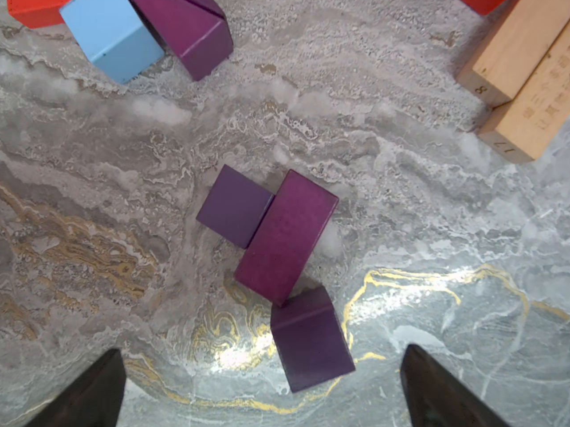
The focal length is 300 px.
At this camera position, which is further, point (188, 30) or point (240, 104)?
point (240, 104)

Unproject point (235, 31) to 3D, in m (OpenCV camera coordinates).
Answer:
(-0.028, -0.095, 0.158)

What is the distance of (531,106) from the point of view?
15.0 centimetres

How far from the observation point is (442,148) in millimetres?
165

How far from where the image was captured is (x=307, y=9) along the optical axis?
15.9 cm

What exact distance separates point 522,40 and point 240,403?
0.226 m

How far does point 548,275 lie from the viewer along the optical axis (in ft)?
0.558

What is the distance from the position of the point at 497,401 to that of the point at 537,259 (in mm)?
73

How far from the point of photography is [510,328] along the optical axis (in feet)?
0.561

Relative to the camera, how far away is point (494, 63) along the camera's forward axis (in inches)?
5.86

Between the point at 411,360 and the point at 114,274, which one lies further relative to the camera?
the point at 114,274

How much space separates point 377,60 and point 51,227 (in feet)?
0.661

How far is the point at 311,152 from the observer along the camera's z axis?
0.163 meters

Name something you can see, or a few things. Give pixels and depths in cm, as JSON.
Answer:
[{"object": "end cube", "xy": [312, 340], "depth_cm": 13.9}]

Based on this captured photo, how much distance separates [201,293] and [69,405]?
0.311 ft

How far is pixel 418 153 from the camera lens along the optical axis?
0.165 metres

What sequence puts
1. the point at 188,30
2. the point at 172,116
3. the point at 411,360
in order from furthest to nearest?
the point at 172,116 → the point at 188,30 → the point at 411,360

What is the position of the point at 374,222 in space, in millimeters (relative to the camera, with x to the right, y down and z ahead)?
(48, 4, 166)
